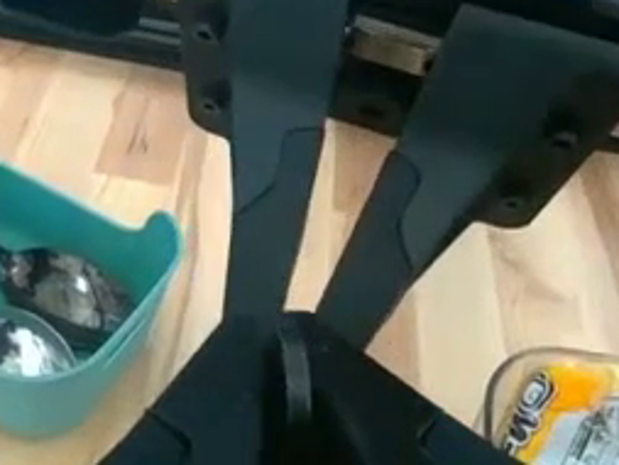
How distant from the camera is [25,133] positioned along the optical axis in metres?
0.428

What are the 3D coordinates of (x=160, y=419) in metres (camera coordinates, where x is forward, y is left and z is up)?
(0.072, 0.014, -0.017)

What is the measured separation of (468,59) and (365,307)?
4.1 cm

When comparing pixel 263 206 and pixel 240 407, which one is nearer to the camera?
pixel 240 407

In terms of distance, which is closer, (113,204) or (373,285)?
(373,285)

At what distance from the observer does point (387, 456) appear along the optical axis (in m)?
0.068

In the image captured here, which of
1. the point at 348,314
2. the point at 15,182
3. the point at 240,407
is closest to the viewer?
the point at 240,407

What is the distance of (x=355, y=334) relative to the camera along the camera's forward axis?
0.403 feet

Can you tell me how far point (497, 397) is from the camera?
24.5cm

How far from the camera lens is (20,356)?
0.996 ft

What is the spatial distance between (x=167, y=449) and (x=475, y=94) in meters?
0.082

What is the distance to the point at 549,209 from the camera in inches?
18.82

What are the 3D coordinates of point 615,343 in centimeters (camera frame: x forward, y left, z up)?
(41.6, -14.9, -5.5)

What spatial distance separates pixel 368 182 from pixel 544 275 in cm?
10.6

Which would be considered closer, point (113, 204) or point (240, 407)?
point (240, 407)

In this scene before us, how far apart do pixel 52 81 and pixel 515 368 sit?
1.088 ft

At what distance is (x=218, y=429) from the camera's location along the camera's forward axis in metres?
0.071

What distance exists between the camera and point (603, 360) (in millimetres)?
257

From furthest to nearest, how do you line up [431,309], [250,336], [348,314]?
[431,309], [348,314], [250,336]

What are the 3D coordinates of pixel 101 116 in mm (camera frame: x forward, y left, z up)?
(452, 122, 68)

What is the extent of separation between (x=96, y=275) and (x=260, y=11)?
0.774ft

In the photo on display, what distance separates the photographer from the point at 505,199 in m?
0.156

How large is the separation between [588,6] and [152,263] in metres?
0.230
